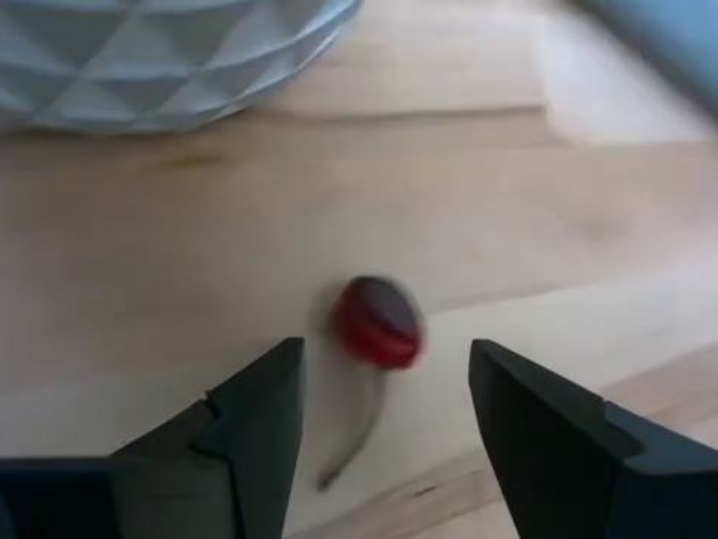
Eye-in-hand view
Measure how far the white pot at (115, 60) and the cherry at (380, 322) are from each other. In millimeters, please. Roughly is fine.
72mm

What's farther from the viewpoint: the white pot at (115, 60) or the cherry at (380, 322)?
the cherry

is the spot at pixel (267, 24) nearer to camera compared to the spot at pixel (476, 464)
yes

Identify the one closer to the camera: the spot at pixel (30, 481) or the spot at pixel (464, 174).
the spot at pixel (30, 481)

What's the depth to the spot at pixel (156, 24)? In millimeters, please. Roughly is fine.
62mm

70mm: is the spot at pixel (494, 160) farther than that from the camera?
yes

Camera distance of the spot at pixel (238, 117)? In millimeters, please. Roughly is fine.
116mm

